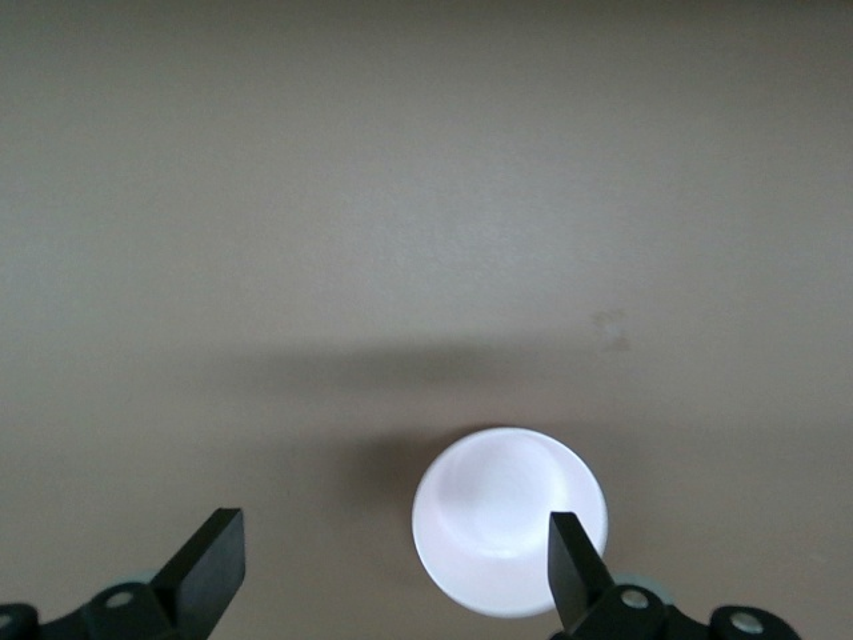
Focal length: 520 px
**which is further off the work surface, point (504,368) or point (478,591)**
Point (478,591).

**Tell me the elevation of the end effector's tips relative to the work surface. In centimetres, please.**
Roughly 19.3 cm.

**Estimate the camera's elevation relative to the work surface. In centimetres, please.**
Roughly 35.3 cm.

